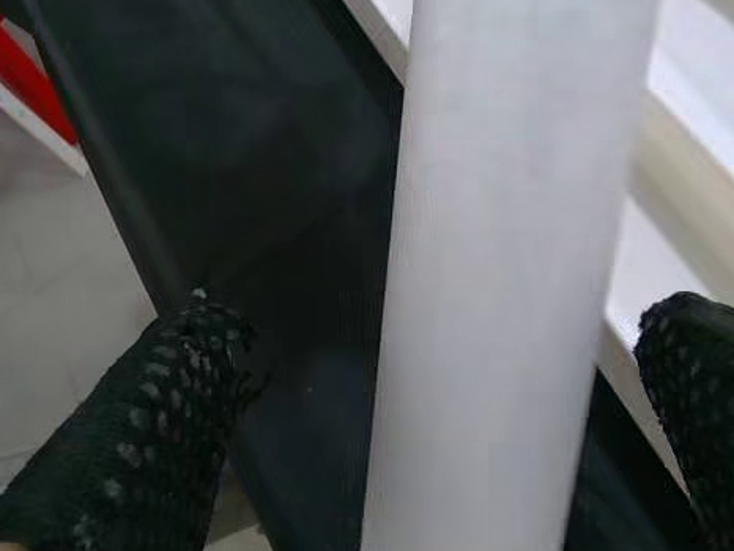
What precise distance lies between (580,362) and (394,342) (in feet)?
0.088

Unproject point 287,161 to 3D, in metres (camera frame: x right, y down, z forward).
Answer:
(-0.038, -0.054, 0.310)

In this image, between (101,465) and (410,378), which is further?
(410,378)

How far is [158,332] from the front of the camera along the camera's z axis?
0.086m

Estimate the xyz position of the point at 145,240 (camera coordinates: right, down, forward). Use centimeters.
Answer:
(-10.6, -1.6, 30.9)

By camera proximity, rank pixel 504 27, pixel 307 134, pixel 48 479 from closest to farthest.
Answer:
pixel 48 479 → pixel 504 27 → pixel 307 134

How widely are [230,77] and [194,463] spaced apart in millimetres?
299

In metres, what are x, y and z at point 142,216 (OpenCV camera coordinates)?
(-0.109, -0.028, 0.314)

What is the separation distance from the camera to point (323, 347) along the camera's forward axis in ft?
0.858

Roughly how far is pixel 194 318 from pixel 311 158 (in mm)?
226

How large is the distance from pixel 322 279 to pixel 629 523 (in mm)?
152

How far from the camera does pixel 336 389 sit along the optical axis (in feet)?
0.826

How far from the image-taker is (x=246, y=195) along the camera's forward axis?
1.005 feet

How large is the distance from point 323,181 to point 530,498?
0.228 metres

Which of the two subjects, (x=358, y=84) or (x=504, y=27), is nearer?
(x=504, y=27)

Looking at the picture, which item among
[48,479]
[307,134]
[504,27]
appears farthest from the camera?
[307,134]

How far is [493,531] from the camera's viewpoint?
8.8 centimetres

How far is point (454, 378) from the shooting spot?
87 mm

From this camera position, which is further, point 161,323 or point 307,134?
point 307,134

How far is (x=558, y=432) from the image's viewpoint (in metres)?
0.090

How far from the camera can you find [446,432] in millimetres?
87

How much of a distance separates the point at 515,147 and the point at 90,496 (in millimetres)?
68

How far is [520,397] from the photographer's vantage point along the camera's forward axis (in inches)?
3.41
